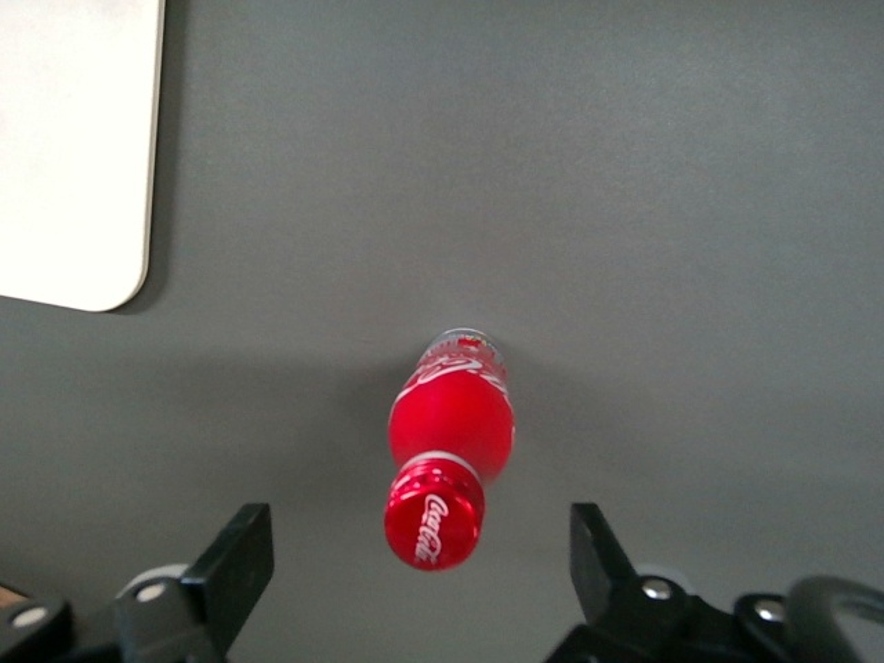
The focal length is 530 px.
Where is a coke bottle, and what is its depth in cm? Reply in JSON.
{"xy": [452, 428], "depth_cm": 18.5}
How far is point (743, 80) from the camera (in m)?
0.29
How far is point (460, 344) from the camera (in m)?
0.28
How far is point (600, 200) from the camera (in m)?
0.30
